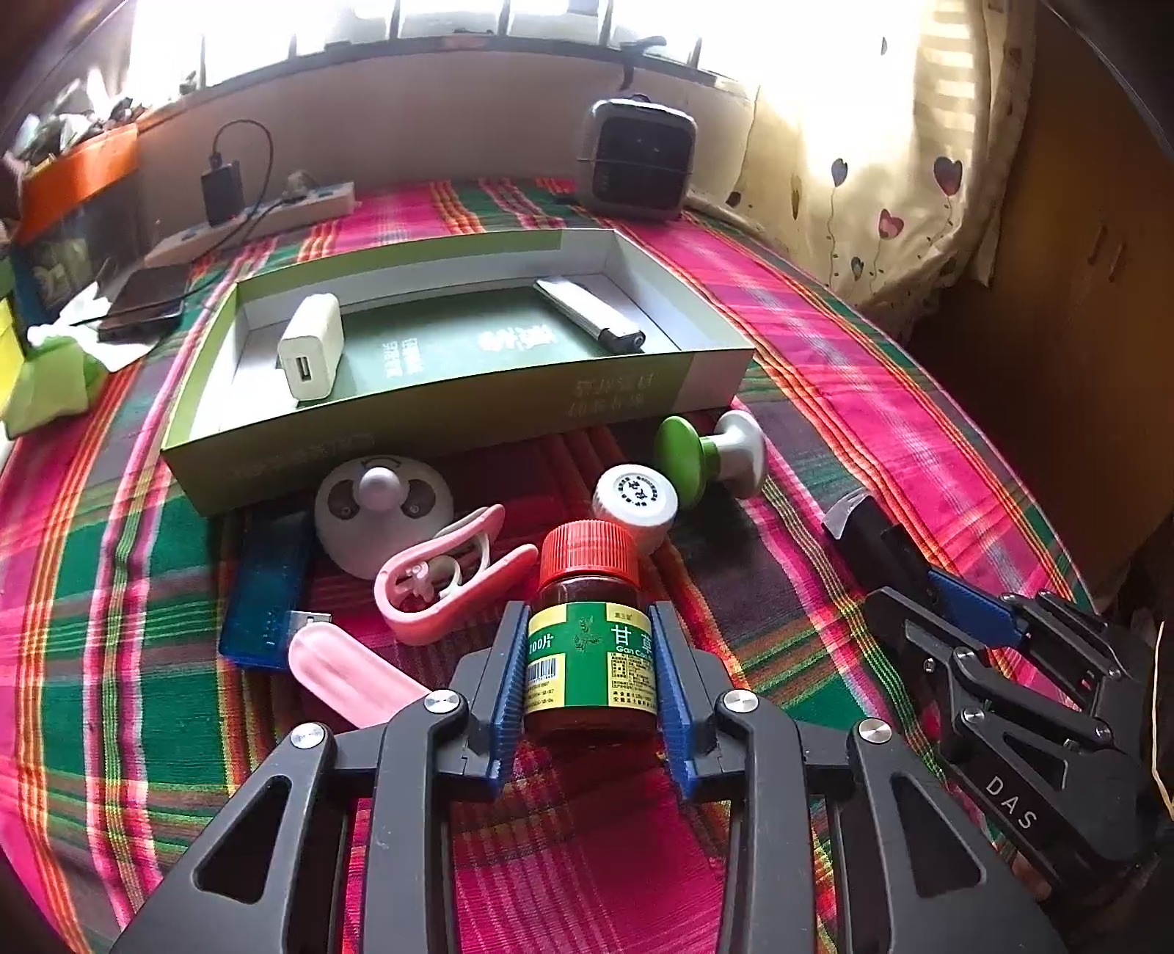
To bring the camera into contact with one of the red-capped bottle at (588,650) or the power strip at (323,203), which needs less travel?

The red-capped bottle.

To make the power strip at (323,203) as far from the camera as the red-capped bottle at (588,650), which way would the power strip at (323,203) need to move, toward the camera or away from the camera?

Toward the camera.

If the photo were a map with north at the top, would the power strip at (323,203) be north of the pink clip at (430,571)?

Yes.

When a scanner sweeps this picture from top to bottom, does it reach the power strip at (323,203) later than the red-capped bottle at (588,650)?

No.

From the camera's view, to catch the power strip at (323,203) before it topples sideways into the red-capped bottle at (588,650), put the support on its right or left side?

Right.

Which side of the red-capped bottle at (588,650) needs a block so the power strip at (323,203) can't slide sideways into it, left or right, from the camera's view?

Left.

